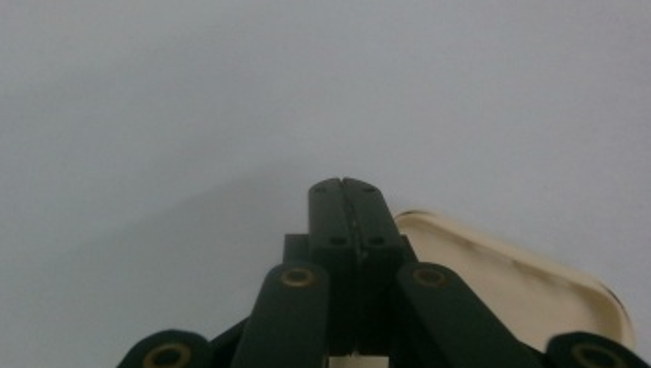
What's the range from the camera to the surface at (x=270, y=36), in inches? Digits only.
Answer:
6.3
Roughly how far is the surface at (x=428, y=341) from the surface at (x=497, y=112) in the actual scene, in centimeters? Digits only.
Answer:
12.9
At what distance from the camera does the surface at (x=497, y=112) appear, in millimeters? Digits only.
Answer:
164
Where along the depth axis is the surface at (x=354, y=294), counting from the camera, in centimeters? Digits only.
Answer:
7.5
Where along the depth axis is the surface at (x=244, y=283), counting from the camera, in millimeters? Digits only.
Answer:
121
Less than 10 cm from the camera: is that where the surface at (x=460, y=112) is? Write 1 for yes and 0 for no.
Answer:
0
